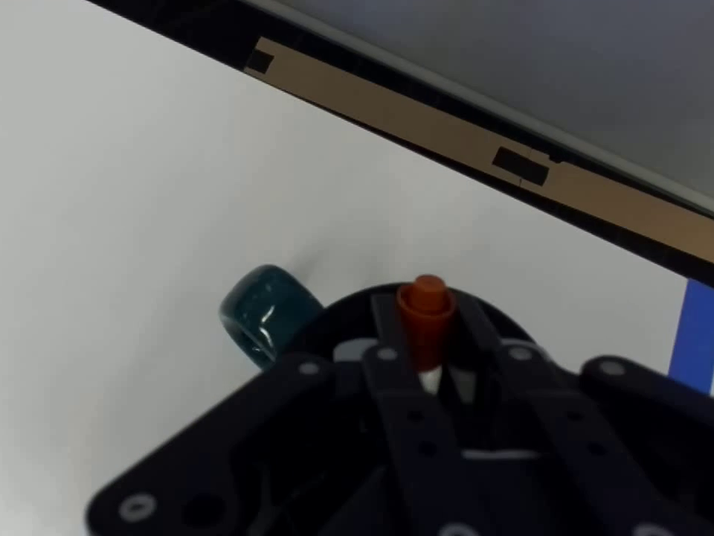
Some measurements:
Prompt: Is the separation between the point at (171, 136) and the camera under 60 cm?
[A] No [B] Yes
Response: B

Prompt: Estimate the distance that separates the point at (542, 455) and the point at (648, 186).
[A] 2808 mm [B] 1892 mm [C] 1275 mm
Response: C

